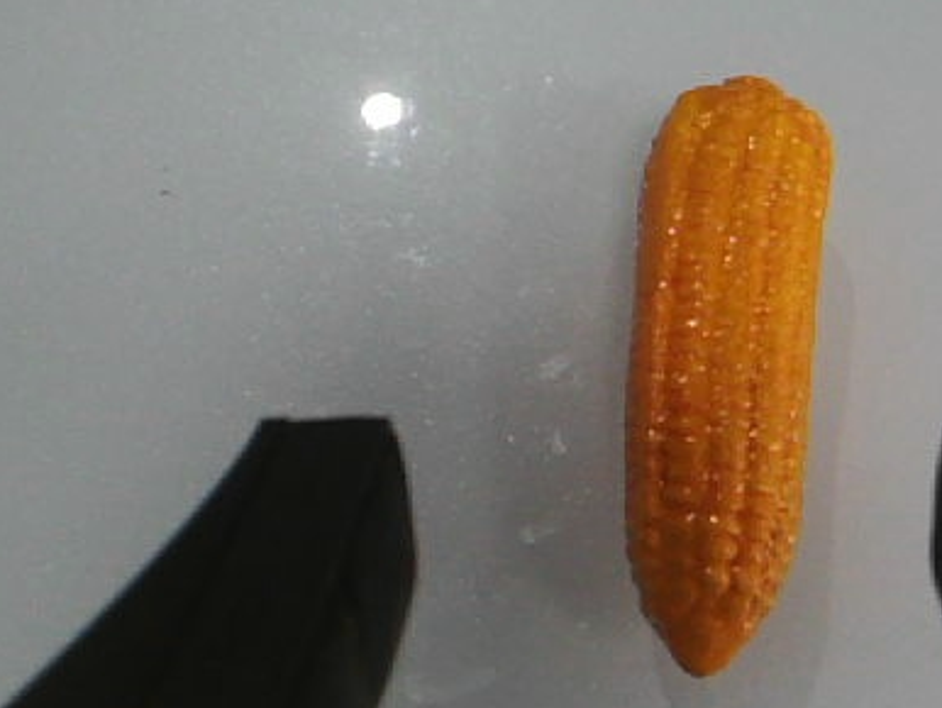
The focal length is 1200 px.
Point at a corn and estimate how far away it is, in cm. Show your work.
Location: (735, 189)
Edge pixels: (694, 672), (744, 78)
Apparent size = sqrt((744 - 694)**2 + (672 - 78)**2) = 596 px
True size ~ 13.5 cm
Distance = focal length * true size / apparent size = 1200 * 13.5 / 596 = 27.2 cm
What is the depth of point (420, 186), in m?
0.322
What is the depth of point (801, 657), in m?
0.271
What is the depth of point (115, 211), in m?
0.314
